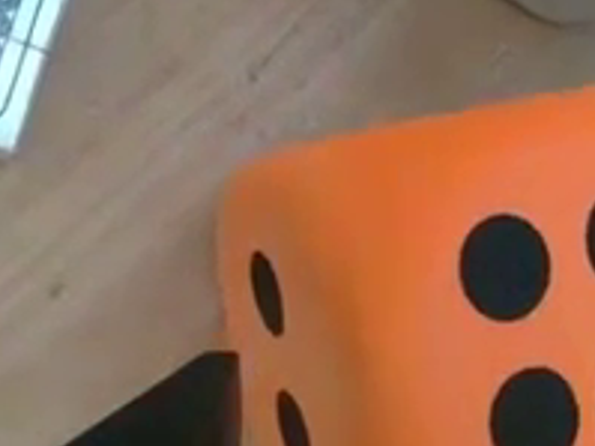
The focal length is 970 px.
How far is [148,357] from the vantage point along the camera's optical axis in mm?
213

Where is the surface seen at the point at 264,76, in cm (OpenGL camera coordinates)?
(-0.7, 3.4, -22.5)

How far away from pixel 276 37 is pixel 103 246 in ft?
0.207

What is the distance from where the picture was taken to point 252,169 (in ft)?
0.620

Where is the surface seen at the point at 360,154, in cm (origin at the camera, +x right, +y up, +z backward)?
(1.0, 1.1, -16.0)

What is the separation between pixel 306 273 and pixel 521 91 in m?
0.113

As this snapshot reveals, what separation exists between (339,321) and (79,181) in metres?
0.081

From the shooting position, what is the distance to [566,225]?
6.24 inches

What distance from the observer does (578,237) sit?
0.523ft

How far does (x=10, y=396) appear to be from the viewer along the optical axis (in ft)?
0.665

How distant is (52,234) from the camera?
0.679 ft

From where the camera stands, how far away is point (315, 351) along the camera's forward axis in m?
0.163

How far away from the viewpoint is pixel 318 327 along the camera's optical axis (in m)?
0.160

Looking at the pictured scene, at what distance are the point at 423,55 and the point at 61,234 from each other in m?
0.098

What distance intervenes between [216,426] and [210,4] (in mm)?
148

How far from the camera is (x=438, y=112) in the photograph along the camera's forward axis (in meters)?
0.241

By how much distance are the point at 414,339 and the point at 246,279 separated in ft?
0.181

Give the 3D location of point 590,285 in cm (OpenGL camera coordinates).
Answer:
(4.9, -1.0, -15.9)

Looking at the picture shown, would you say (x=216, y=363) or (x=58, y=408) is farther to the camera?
(x=58, y=408)
